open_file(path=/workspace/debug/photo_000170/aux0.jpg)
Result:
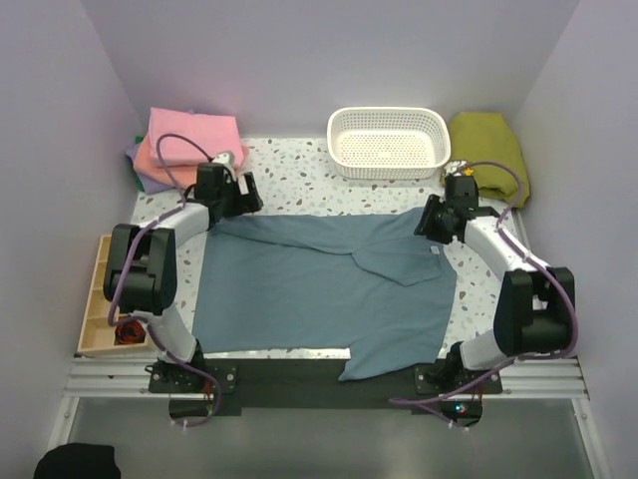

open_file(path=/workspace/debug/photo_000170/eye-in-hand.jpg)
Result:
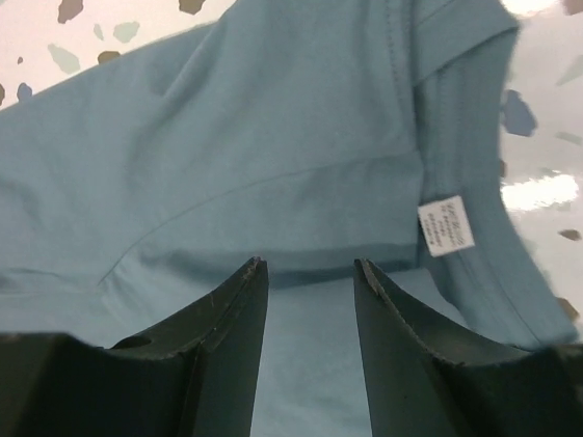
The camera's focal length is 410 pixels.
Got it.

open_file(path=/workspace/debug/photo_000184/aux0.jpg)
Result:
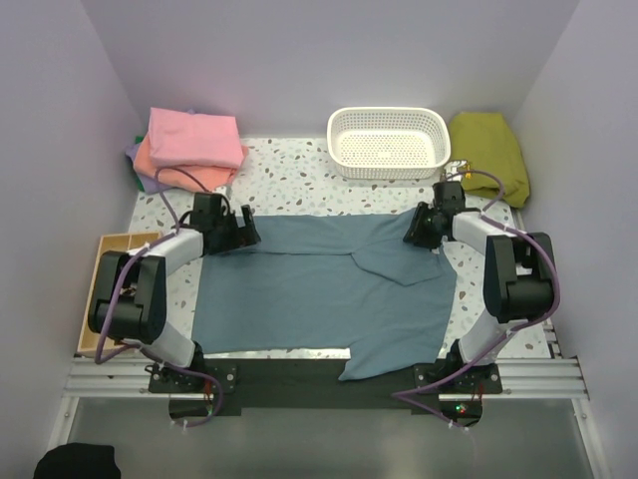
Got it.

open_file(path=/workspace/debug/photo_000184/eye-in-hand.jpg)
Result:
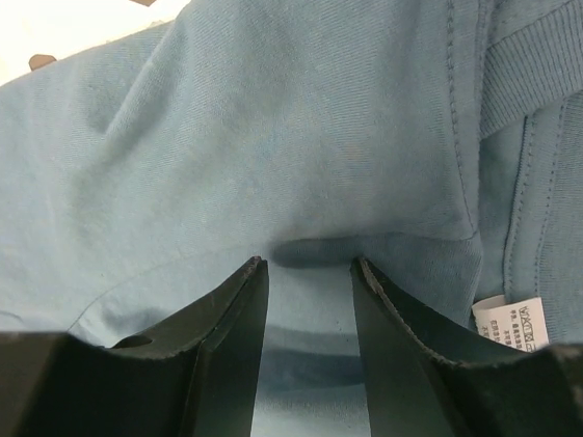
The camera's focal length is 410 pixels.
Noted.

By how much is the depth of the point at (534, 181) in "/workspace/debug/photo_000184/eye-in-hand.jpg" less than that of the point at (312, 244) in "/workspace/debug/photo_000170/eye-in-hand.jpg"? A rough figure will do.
11 centimeters
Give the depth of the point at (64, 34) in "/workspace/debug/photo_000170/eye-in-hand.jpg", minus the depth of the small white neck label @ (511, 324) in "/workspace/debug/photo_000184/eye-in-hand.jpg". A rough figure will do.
10 centimeters
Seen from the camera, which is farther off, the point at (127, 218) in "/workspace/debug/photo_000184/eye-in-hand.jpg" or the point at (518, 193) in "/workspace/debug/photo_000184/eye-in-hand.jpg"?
The point at (127, 218) in "/workspace/debug/photo_000184/eye-in-hand.jpg"
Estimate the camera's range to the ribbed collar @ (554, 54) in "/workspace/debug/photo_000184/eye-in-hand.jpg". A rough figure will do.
9 centimeters
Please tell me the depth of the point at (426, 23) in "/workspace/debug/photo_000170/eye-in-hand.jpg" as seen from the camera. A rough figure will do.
17 centimeters
